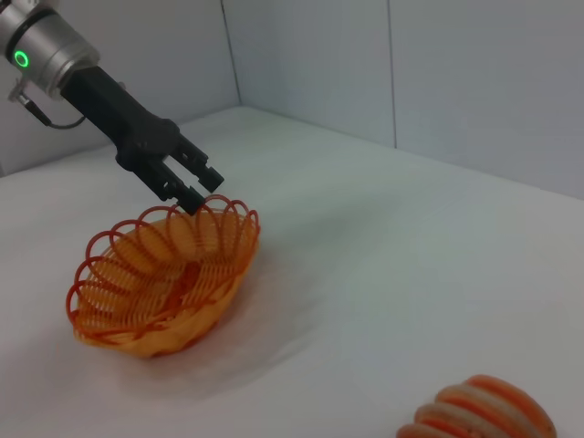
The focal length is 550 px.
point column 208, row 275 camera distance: 44.4 cm
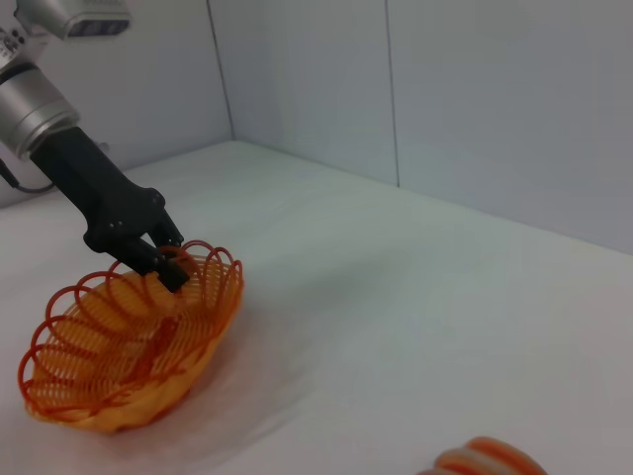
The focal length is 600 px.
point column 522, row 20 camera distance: 48.0 cm
